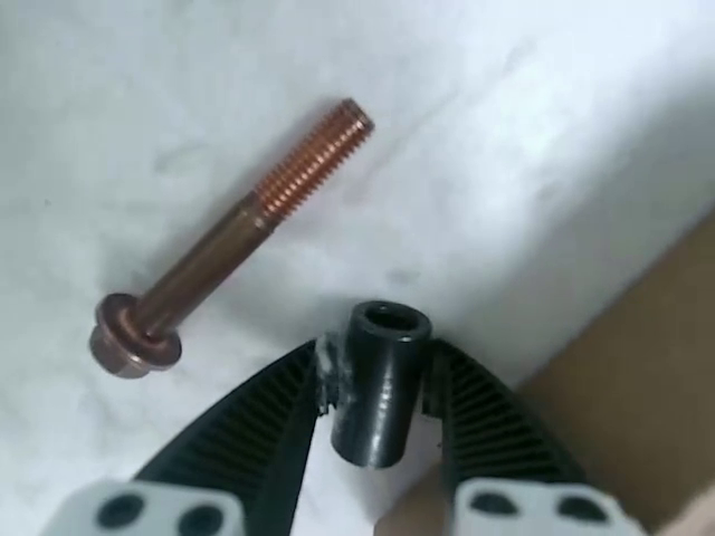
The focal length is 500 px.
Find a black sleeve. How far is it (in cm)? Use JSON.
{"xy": [380, 391], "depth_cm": 10.7}
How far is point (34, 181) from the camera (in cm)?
10.4
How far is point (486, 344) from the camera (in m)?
0.116
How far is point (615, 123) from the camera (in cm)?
10.0
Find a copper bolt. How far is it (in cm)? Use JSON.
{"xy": [225, 254], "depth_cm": 9.9}
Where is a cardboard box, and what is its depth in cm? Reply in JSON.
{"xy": [638, 380], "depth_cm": 9.4}
